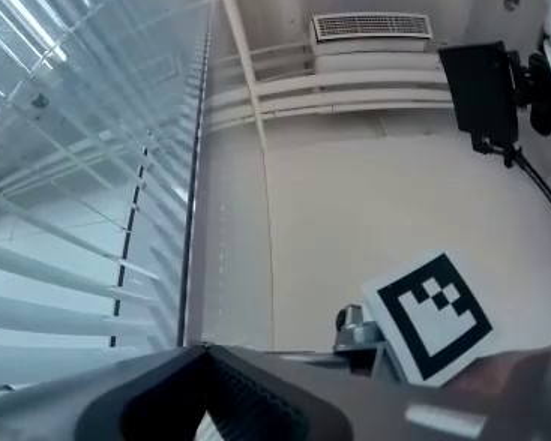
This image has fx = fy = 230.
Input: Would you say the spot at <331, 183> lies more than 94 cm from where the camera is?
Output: yep
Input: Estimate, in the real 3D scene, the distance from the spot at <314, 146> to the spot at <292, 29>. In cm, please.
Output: 109
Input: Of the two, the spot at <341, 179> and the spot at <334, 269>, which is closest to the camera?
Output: spot at <334, 269>
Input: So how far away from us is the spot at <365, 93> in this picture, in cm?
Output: 184
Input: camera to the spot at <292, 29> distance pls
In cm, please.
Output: 178
